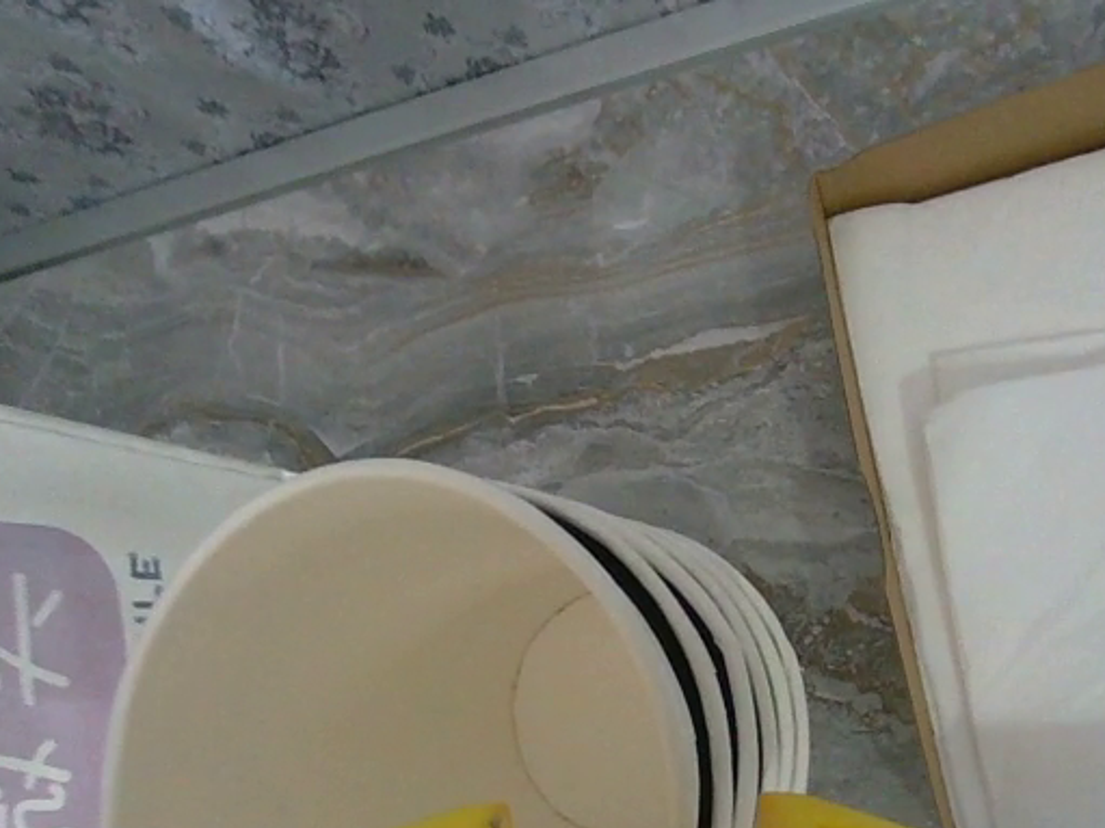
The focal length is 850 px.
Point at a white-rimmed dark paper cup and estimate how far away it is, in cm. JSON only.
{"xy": [390, 647], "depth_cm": 17.4}
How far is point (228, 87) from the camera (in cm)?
36.4
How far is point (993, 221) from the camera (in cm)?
25.6
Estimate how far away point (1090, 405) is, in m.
0.24
